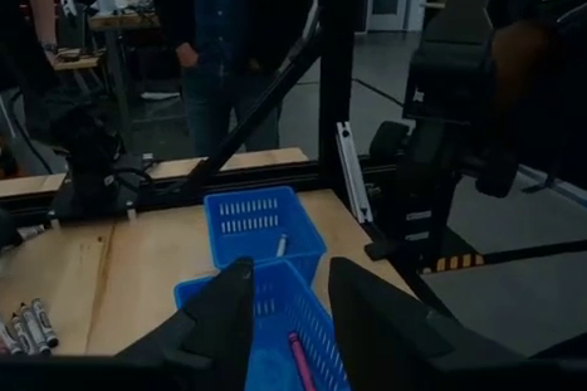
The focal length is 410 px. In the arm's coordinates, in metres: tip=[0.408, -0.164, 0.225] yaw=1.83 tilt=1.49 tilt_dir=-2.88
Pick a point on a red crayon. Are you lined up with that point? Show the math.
Red crayon: pixel (298, 352)
Where the gripper would land if it went straight down: below the picture
Error right in the picture ≈ 0.019 m
Error up in the picture ≈ 0.180 m
Picture right, in the arm's axes = (cos(yaw), sin(yaw)) = (cos(1.83), sin(1.83)) = (-0.256, 0.967)
Picture up, in the arm's axes = (-sin(yaw), cos(yaw)) = (-0.967, -0.256)
Move = error right × picture right + error up × picture up = 0.019 × (-0.256, 0.967) + 0.180 × (-0.967, -0.256) = (-0.179, -0.028) m
New position = tip + move = (0.408, -0.164) + (-0.179, -0.028) = (0.229, -0.192) m
Length of the move = √((-0.179)² + (-0.028)²) = 0.181 m
Lined up (within 0.02 m)? 0.181 ≥ 0.02, so no
